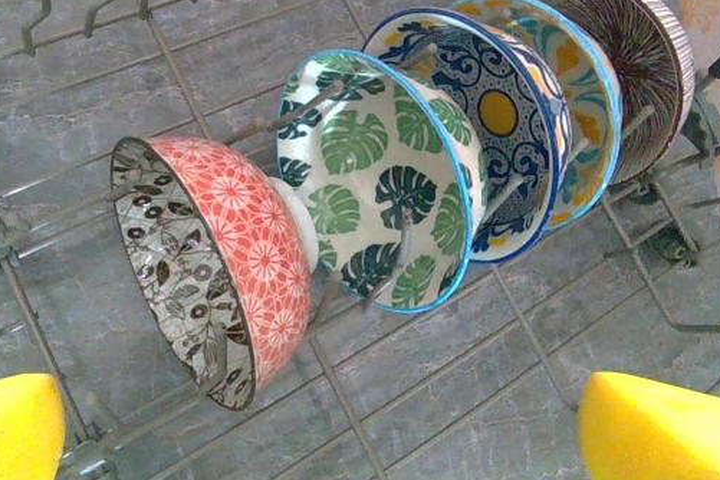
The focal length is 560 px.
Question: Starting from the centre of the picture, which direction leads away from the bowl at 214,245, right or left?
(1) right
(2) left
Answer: 1

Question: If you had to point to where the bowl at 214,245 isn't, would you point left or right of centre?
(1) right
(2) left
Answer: 1

